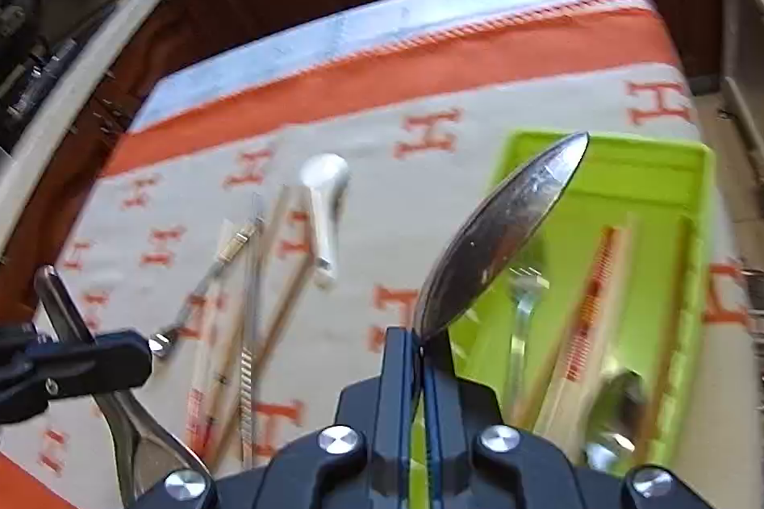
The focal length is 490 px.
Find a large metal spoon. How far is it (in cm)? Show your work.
Position in the image: (503, 222)
Edges: (472, 211), (521, 250)
Span in the image = √((521 - 472)² + (250 - 211)²) = 63 px
True span ≈ 1.5 cm
Depth = focal length · true span / span in the image = 490 · 1.5 / 63 = 11.7 cm
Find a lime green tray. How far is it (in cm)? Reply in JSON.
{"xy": [647, 182], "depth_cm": 25.8}
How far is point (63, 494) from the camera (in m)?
0.291
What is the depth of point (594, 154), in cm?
26.3
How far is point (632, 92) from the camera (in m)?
0.321
